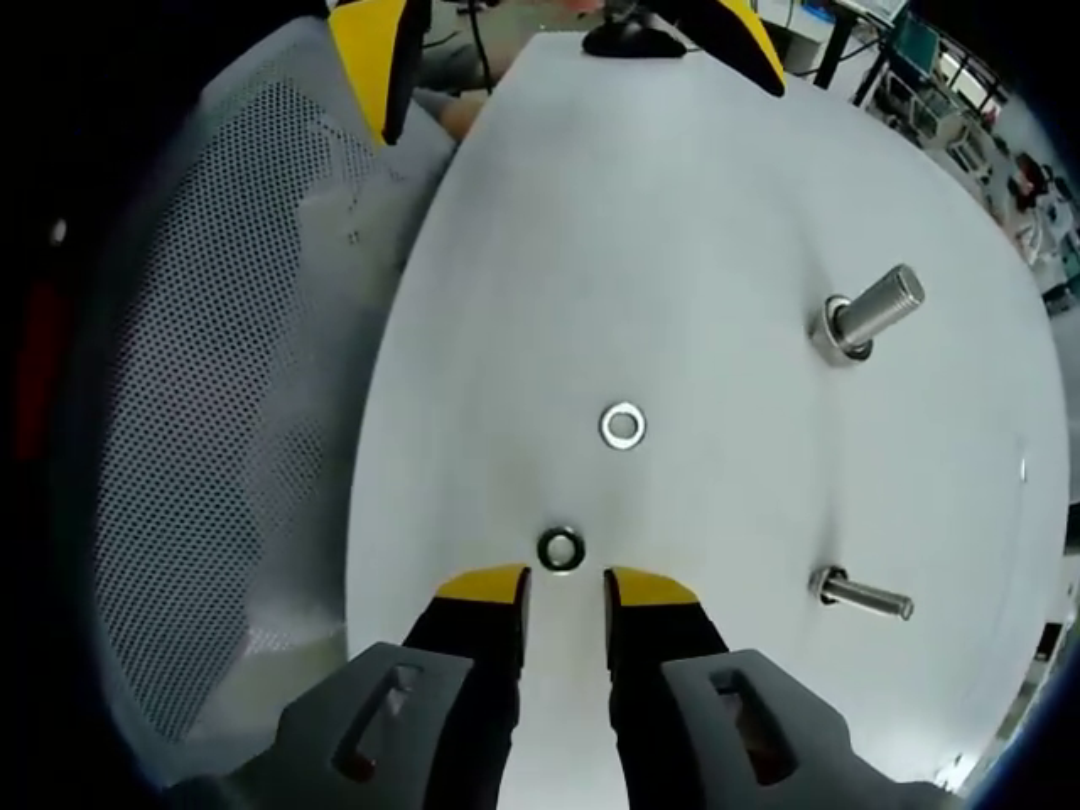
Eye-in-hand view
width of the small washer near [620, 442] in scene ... 0.018 meters
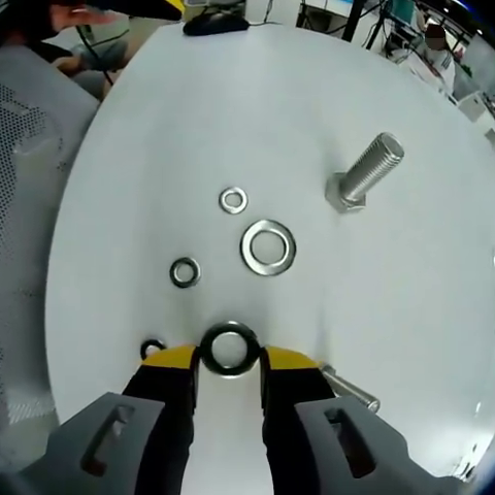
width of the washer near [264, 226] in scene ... 0.035 meters
